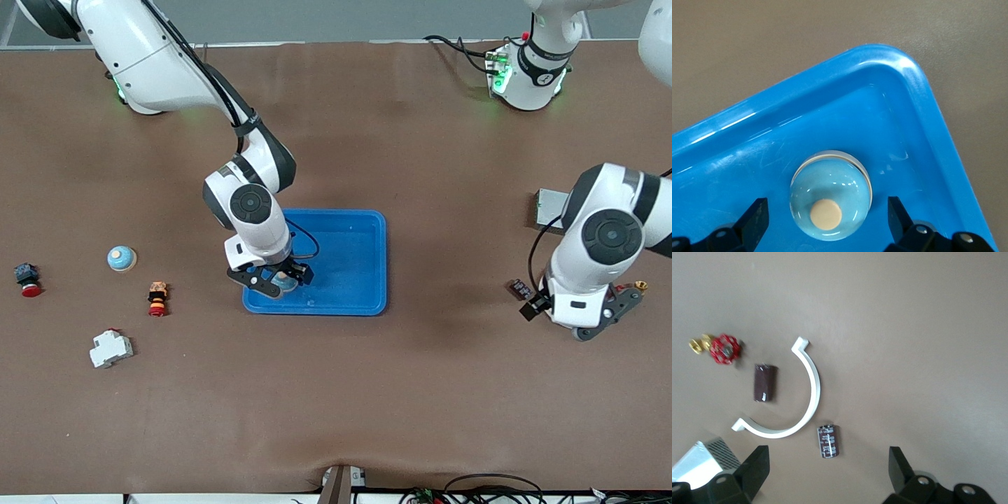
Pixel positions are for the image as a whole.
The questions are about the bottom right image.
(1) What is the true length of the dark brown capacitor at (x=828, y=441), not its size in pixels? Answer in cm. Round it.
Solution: 5 cm.
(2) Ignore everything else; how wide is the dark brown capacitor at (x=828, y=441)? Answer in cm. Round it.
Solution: 3 cm.
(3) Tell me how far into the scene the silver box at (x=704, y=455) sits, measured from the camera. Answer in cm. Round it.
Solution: 34 cm.
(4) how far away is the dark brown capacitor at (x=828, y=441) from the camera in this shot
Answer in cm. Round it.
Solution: 31 cm.
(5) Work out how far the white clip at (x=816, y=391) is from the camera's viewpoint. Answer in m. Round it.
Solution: 0.32 m.
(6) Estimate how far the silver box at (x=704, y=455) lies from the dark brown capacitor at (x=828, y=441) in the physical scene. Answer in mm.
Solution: 217 mm.
